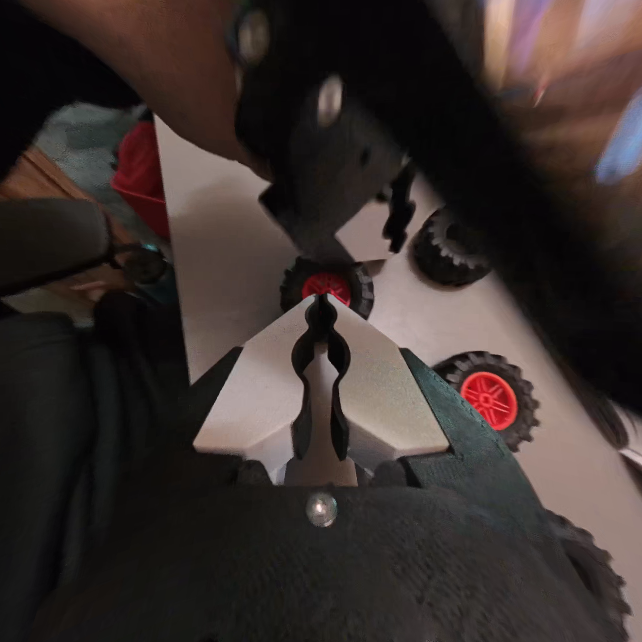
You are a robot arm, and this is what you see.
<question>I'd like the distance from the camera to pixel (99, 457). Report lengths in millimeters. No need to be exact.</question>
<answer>Somewhere near 175 mm.</answer>
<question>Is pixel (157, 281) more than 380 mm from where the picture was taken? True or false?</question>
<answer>True.</answer>
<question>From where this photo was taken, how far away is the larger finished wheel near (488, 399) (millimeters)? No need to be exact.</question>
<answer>Depth: 152 mm.</answer>
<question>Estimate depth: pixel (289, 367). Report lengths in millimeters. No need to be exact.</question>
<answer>86 mm or so.</answer>
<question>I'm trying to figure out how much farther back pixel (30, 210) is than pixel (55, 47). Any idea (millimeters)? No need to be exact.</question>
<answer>Estimated 151 mm.</answer>
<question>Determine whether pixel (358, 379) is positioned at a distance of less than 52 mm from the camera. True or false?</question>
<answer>False.</answer>
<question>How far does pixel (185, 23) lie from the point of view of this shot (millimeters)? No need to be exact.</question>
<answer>68 mm, roughly.</answer>
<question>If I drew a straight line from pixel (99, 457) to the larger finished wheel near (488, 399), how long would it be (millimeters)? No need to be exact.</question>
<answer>Roughly 244 mm.</answer>
